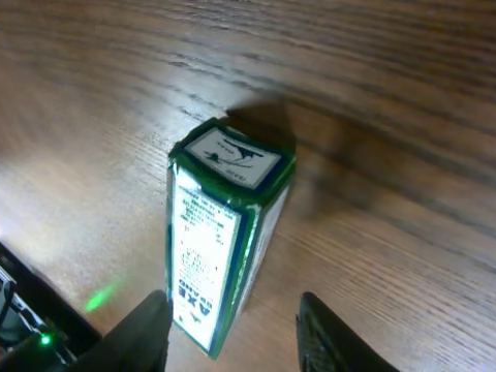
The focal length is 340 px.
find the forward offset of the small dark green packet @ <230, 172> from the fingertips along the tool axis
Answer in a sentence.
The approach-axis offset between the TCP and the small dark green packet @ <230, 172> is 1.1 centimeters.
